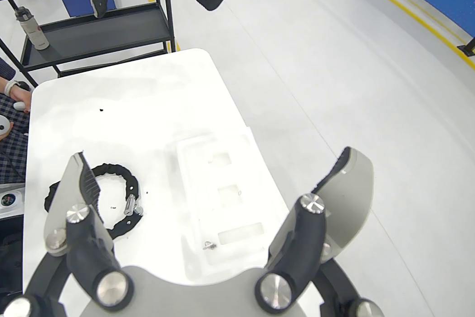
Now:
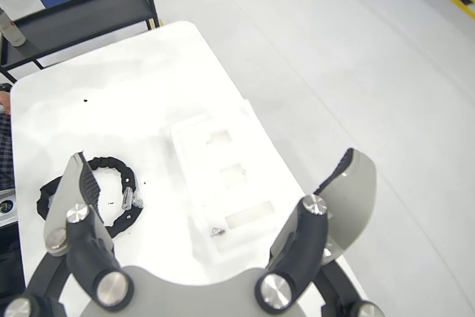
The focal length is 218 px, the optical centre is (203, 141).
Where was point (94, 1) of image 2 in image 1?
[117, 17]
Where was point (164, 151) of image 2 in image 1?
[168, 165]
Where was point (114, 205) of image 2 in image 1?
[116, 210]
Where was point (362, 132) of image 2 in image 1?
hidden
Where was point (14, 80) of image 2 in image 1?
[33, 81]
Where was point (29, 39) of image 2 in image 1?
[52, 44]
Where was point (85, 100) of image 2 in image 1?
[101, 110]
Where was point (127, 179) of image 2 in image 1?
[131, 187]
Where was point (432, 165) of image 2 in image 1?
[422, 207]
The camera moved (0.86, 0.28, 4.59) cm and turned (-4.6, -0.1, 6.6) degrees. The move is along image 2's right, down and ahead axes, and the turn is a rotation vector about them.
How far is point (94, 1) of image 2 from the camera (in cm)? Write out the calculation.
Same point in image 1: (117, 17)
Lens distortion: too large to triangulate
Depth by eye ~ 109.9 cm
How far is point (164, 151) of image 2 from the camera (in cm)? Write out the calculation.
Same point in image 1: (168, 165)
Lens distortion: small
With the camera's turn undone = (168, 165) rotated by (4.6, 0.1, -6.6) degrees = (171, 151)
Parallax in x = 171 - 164 = 7 px, too small to triangulate
Depth by eye ~ 51.3 cm
